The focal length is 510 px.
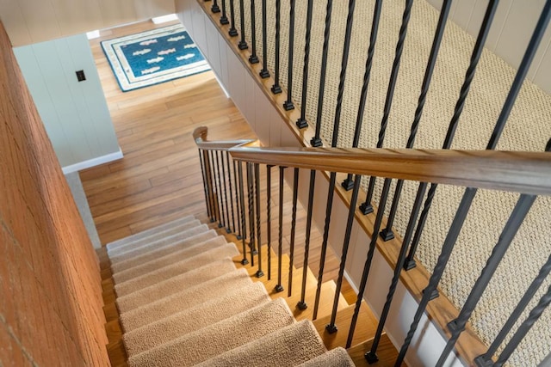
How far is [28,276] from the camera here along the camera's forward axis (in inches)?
39.6

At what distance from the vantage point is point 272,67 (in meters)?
2.32

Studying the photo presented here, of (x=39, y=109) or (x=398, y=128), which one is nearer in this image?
(x=398, y=128)

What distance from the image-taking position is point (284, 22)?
2465 millimetres

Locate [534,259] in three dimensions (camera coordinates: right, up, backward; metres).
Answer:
(0.72, -0.21, -1.42)

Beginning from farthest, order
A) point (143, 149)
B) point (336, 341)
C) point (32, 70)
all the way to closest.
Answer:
point (143, 149)
point (32, 70)
point (336, 341)

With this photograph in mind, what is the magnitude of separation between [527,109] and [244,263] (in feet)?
5.90

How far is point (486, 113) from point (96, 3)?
247 cm

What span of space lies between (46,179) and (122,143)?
12.3 ft

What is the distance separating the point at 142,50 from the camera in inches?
288

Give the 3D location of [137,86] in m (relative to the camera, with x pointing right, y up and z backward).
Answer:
(-1.81, 1.27, -6.64)

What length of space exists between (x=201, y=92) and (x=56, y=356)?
573 cm

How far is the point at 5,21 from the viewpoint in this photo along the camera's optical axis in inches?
118

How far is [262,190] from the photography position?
5.27 m

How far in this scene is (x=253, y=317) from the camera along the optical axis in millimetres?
2061

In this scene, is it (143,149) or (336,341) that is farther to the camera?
(143,149)

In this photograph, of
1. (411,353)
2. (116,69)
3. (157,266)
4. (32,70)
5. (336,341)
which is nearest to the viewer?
(411,353)

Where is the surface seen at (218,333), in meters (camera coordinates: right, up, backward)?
(-0.23, -0.60, -2.04)

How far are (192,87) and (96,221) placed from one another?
92.2 inches

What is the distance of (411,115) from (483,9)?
622mm

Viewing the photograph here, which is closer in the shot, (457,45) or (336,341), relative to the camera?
(336,341)

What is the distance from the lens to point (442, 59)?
7.10 ft

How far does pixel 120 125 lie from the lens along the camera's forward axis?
6090mm
